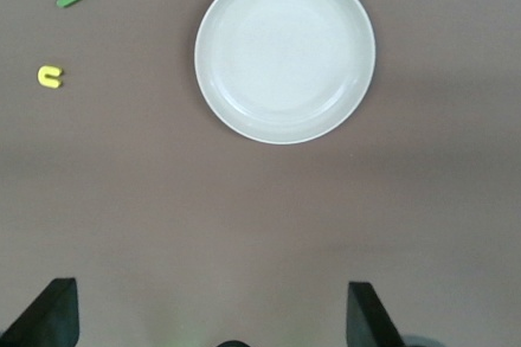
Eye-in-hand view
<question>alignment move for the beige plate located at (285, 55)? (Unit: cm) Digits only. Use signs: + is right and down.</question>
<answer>[5.8, -9.7]</answer>
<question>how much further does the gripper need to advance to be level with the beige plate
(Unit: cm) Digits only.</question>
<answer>36.9</answer>
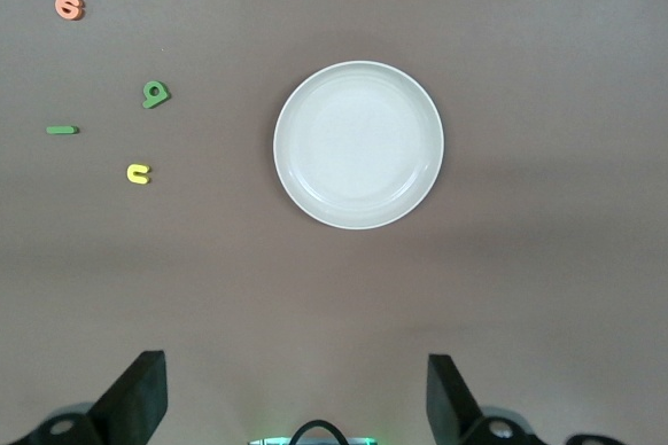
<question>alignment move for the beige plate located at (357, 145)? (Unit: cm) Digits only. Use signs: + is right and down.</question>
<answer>[4.7, -8.5]</answer>
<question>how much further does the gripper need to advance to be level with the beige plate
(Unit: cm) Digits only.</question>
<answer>38.1</answer>
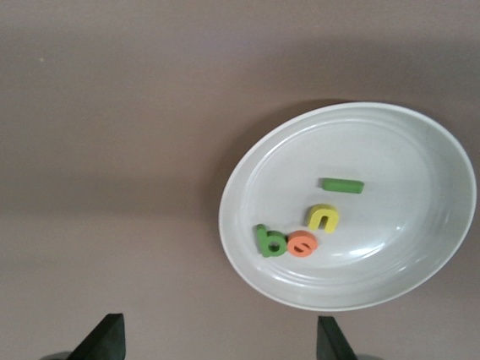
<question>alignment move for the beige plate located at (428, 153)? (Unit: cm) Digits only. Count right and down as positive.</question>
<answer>[14.6, -8.8]</answer>
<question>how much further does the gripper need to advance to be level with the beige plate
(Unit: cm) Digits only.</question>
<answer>8.4</answer>
